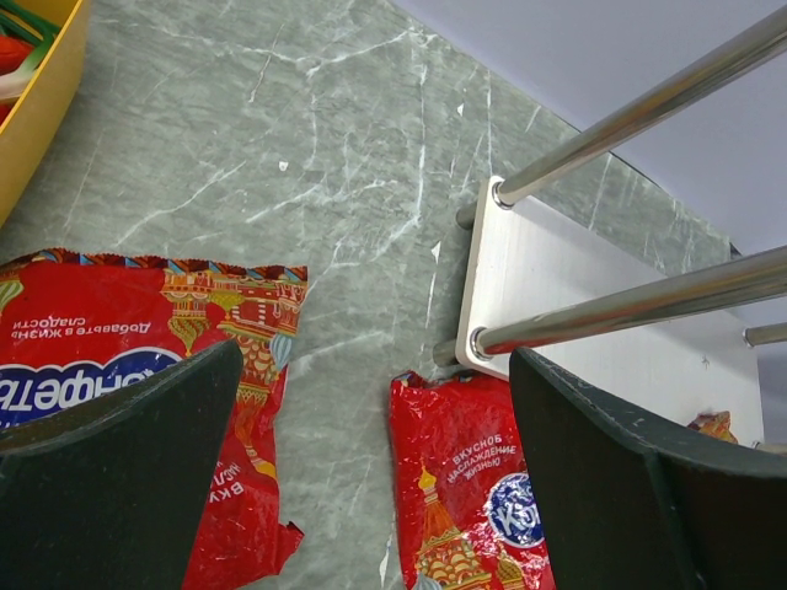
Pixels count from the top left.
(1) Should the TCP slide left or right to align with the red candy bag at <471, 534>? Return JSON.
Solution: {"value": "right"}
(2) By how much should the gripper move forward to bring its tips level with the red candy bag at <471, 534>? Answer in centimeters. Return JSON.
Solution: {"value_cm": 2.5}
